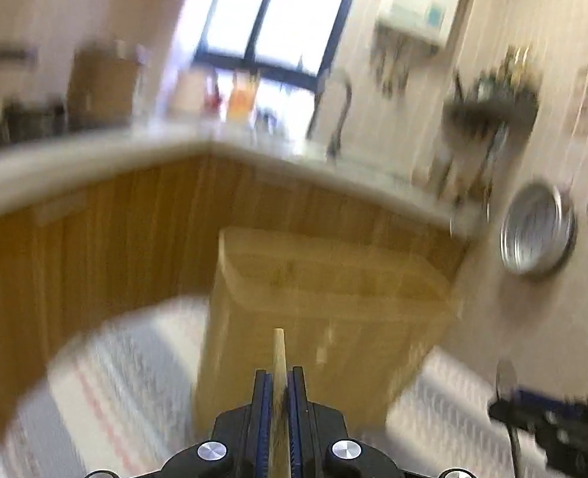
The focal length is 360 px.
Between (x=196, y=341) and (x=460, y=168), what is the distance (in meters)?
1.438

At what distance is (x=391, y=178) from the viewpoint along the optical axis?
5.210 ft

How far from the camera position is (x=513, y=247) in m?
0.928

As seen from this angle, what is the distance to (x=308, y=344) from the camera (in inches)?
8.36

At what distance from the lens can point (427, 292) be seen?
0.975ft

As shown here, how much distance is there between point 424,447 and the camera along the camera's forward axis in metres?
0.294

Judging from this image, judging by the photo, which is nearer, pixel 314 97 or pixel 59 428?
pixel 59 428

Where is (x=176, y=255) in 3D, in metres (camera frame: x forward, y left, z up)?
(1.278, 0.433, -0.055)

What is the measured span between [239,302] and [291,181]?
3.531 ft

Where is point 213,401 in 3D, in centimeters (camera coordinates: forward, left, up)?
(22.1, 5.5, -10.9)

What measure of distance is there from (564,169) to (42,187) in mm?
1194

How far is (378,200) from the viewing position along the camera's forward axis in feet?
4.043

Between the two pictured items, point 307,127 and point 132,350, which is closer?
point 132,350

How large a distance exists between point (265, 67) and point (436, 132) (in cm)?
90.8

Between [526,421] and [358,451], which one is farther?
[526,421]

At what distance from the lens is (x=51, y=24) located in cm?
85.2

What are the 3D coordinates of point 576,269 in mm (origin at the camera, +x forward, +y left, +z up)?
(664, -674, -42)

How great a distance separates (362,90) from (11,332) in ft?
5.579

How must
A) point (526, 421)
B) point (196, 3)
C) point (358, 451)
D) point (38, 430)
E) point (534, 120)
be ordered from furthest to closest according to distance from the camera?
point (196, 3)
point (534, 120)
point (38, 430)
point (526, 421)
point (358, 451)

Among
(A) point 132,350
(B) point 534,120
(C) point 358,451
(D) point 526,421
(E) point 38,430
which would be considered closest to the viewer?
(C) point 358,451

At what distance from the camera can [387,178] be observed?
5.100 feet

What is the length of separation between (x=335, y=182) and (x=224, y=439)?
1.185 m

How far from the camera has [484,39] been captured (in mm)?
1362
